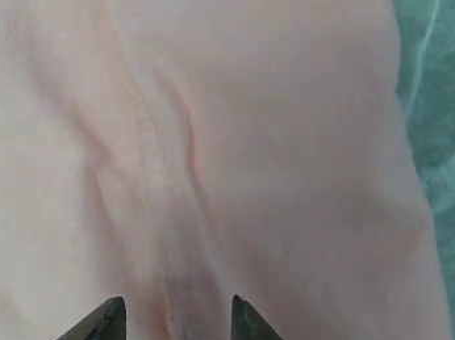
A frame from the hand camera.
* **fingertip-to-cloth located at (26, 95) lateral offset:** 46mm to the left.
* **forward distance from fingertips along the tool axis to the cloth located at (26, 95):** 54mm.
